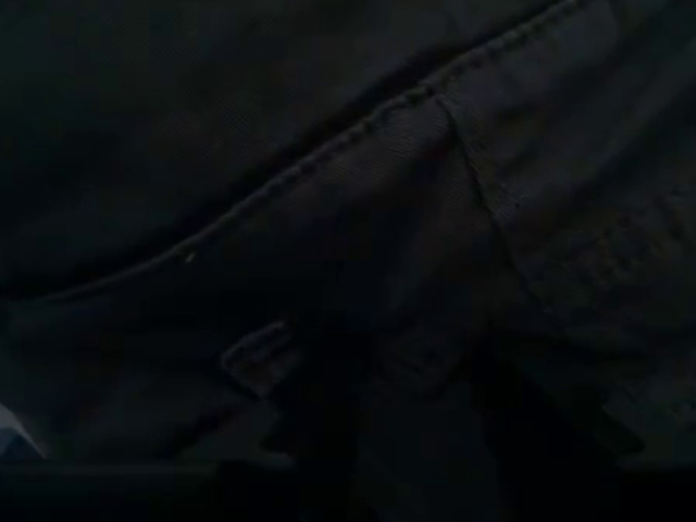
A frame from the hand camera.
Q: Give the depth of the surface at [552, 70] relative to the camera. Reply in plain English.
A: That's 0.099 m.
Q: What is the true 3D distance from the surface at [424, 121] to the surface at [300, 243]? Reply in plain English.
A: 0.035 m or so.
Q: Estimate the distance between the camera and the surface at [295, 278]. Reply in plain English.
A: Approximately 0.110 m.
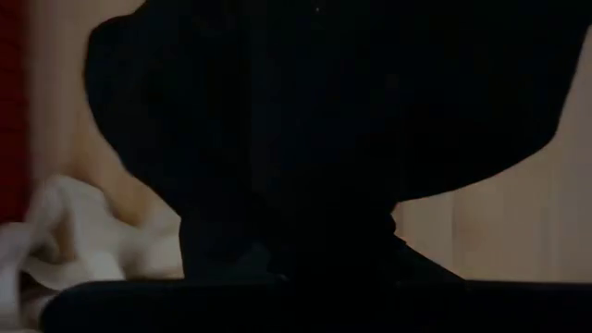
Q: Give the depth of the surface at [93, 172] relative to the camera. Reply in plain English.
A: That's 0.333 m.
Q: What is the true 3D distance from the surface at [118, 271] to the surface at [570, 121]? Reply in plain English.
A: 0.441 m or so.
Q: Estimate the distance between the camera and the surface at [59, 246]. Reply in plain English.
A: Approximately 0.318 m.
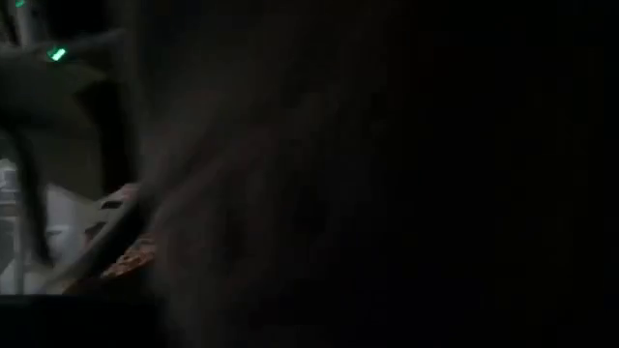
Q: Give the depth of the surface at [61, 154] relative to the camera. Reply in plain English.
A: That's 0.126 m.
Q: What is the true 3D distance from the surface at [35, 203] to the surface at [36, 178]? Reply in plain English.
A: 0.017 m or so.
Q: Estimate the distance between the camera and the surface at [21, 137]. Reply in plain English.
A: Approximately 0.126 m.
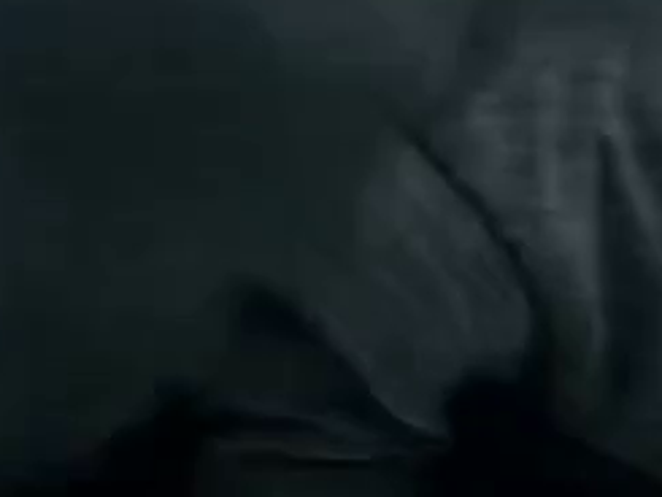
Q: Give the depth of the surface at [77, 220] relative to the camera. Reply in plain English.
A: That's 0.101 m.
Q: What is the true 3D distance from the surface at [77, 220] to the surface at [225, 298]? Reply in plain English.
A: 0.020 m or so.
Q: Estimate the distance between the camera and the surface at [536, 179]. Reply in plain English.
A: Approximately 0.112 m.
